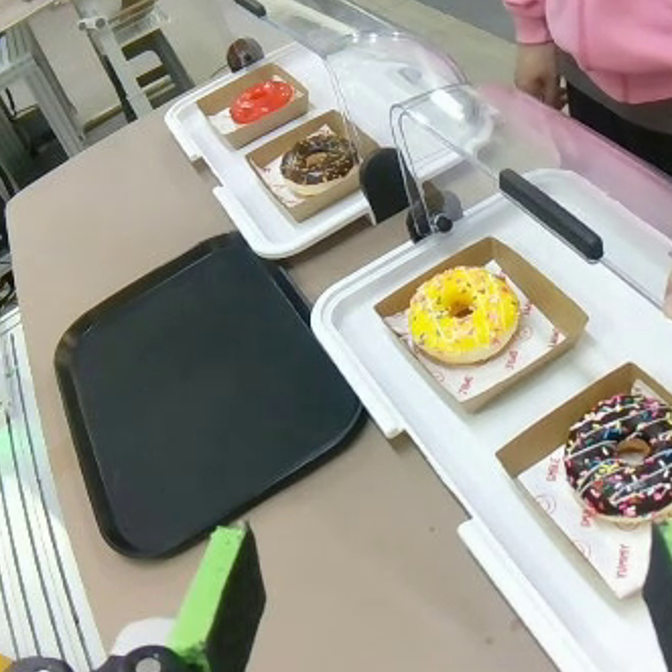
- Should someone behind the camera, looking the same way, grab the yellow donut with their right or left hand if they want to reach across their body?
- Left
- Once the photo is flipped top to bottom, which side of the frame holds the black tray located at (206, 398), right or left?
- Left
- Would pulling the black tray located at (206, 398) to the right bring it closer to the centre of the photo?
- Yes
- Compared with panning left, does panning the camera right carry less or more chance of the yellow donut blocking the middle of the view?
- More
